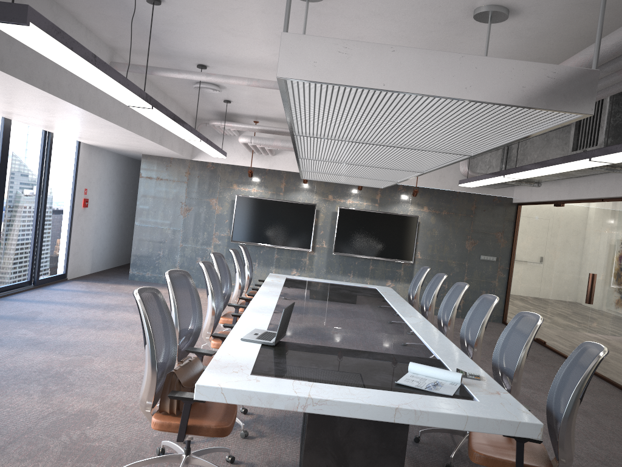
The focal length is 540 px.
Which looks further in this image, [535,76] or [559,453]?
[559,453]

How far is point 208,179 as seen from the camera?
35.4 ft

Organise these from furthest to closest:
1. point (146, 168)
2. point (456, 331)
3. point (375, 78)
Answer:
point (146, 168)
point (456, 331)
point (375, 78)

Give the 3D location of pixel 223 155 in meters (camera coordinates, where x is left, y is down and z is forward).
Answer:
(1.33, -1.19, 8.24)

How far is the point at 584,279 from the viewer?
7.97 m

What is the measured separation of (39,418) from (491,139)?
374 centimetres

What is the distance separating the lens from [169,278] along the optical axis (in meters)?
4.09

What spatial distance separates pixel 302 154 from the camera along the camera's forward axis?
5.39 meters

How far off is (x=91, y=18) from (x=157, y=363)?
12.2 feet

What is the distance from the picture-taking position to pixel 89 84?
5.69 metres

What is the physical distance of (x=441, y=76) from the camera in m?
2.30

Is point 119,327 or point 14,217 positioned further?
point 14,217

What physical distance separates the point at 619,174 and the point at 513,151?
5.57 ft

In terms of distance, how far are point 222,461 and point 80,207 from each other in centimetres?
784

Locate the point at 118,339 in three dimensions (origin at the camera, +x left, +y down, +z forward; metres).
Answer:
(2.29, 1.25, 6.39)

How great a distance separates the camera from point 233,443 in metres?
3.95

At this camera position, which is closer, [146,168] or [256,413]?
[256,413]

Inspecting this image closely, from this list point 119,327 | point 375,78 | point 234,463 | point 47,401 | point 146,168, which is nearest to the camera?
point 375,78

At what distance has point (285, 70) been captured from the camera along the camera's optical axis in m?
2.30

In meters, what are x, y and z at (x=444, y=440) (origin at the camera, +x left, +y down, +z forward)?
(-1.11, 1.72, 4.47)

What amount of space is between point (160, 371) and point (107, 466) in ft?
2.63

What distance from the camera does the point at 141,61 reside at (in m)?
6.62

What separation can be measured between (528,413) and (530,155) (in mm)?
5563
